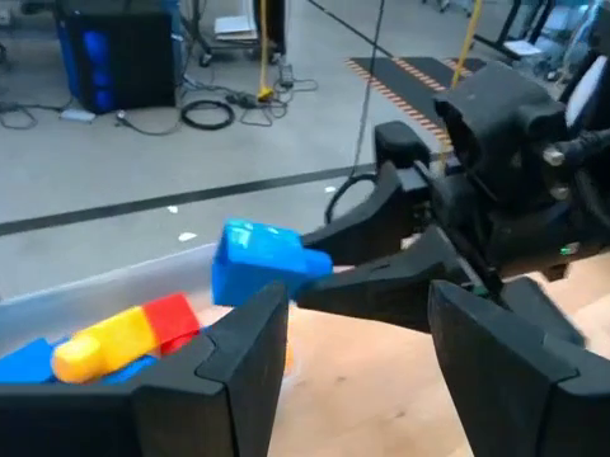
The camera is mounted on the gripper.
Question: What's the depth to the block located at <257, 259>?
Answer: 19.4 cm

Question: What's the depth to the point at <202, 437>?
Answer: 5.1 cm

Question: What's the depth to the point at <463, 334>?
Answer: 8.1 cm

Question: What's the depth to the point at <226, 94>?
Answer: 247.8 cm

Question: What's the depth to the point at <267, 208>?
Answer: 180.6 cm

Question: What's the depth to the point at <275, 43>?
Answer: 293.7 cm

